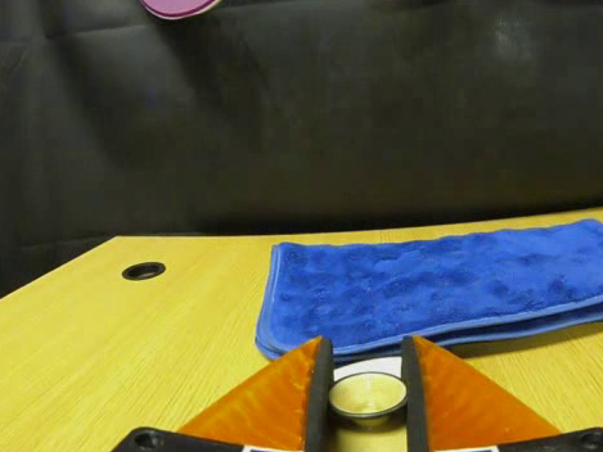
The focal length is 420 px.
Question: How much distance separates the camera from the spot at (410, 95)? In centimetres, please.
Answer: Approx. 45.2 centimetres

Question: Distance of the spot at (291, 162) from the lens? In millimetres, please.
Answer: Approx. 517 millimetres

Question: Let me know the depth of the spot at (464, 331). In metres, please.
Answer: Approx. 0.230 metres

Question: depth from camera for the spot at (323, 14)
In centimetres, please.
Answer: Approx. 42.5 centimetres

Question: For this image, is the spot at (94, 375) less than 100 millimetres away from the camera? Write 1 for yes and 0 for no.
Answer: 0

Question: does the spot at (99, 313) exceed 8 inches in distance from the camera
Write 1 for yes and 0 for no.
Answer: 1

